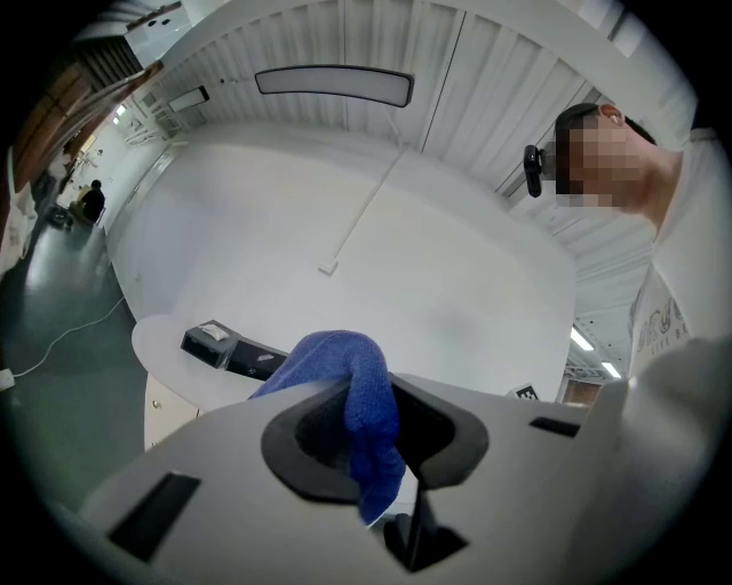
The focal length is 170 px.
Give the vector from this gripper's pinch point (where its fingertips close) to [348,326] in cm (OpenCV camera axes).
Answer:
(-10.2, 12.9, 76.3)

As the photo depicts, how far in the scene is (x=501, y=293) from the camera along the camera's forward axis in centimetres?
93.5

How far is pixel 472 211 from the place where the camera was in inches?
41.68

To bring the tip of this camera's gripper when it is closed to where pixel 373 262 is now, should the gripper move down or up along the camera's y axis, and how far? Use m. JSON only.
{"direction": "up", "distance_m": 0.213}

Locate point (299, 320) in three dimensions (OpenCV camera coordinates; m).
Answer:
(-0.357, 0.158, 0.872)

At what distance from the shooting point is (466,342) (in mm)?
866

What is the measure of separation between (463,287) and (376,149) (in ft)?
4.093

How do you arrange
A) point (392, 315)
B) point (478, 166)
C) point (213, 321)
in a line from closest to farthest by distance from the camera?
point (213, 321) < point (392, 315) < point (478, 166)

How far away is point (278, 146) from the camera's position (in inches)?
45.97

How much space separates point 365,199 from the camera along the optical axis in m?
1.042

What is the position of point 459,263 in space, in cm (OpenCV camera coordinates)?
(56.0, -16.7, 96.6)

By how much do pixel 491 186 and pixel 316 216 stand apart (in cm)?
141.6

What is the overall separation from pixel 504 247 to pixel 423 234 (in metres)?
0.627

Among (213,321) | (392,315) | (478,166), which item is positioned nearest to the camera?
(213,321)

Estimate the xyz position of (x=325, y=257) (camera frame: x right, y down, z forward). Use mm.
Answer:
(-221, -178, 903)

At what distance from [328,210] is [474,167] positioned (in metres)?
1.195

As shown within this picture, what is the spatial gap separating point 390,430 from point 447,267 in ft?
3.339

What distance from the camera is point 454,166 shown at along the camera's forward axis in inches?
45.26

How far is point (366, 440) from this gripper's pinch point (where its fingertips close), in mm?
45

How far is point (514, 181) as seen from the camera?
958 mm

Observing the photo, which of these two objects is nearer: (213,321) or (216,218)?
(213,321)

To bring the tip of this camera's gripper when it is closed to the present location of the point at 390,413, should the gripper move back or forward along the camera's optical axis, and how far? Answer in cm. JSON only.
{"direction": "back", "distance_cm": 2.9}

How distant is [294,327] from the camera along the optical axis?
864 millimetres

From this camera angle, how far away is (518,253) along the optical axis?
3.301 feet

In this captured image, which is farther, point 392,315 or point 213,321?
point 392,315

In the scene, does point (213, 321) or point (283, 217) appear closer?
point (213, 321)

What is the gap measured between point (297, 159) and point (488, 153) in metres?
1.457
